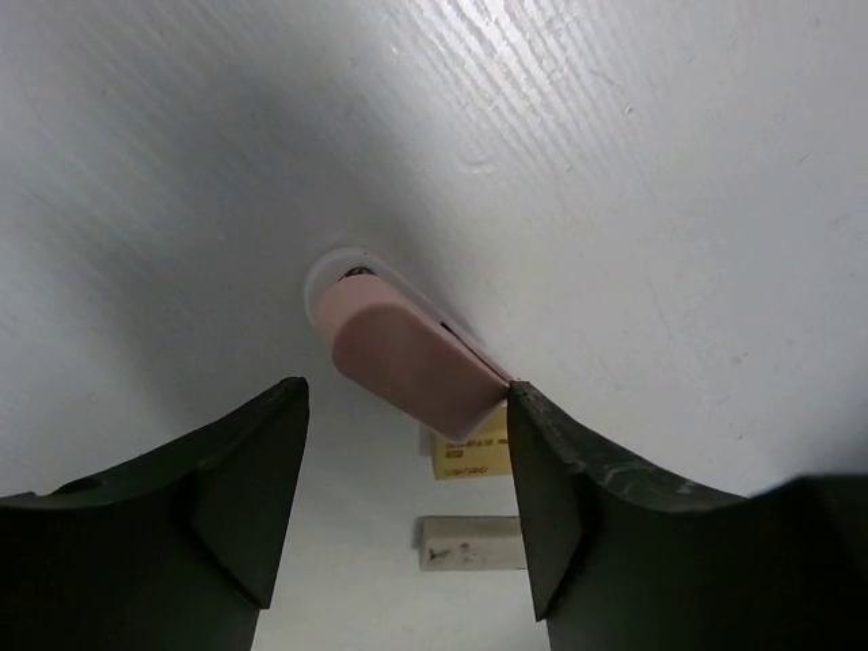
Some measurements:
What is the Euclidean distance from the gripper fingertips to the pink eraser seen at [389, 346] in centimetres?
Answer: 2 centimeters.
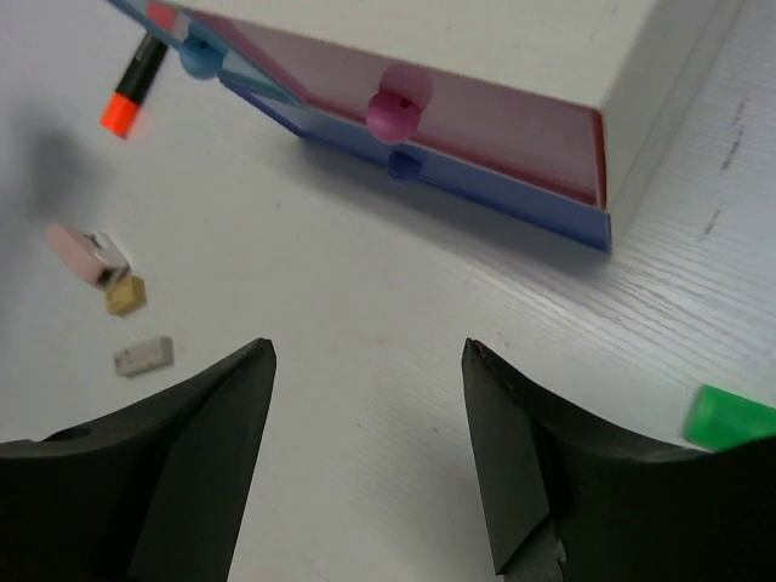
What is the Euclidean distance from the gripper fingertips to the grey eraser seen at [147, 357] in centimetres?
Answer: 28 centimeters.
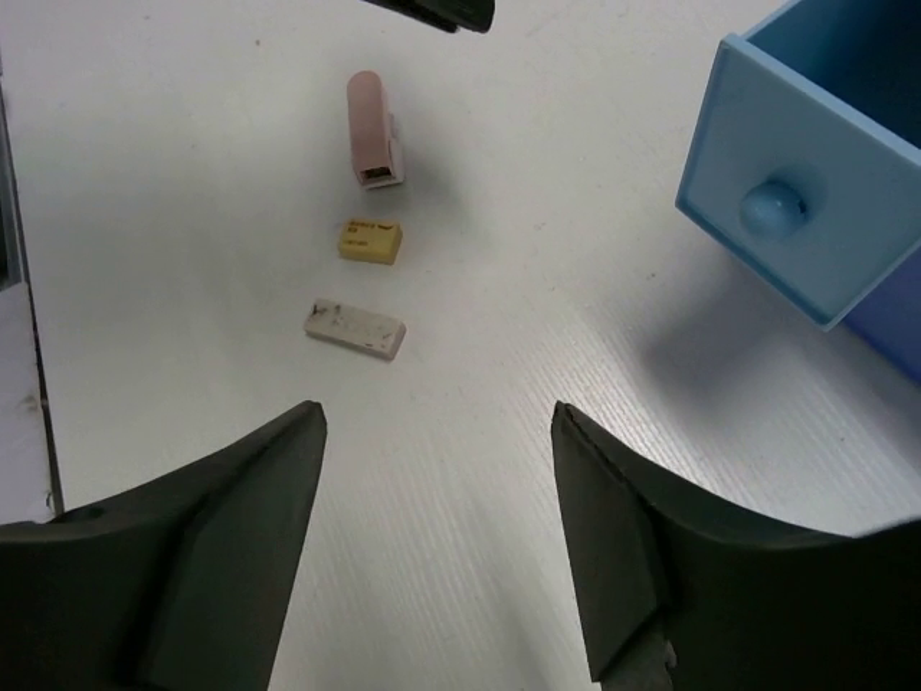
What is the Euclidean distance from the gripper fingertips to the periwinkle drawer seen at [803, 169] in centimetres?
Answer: 13 centimeters.
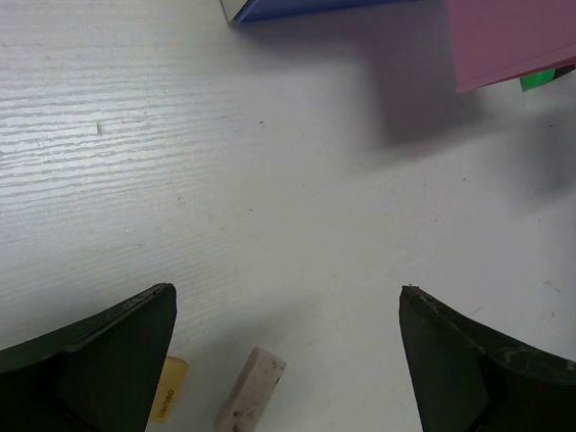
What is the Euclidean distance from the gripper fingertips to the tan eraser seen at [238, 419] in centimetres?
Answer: 12 centimeters.
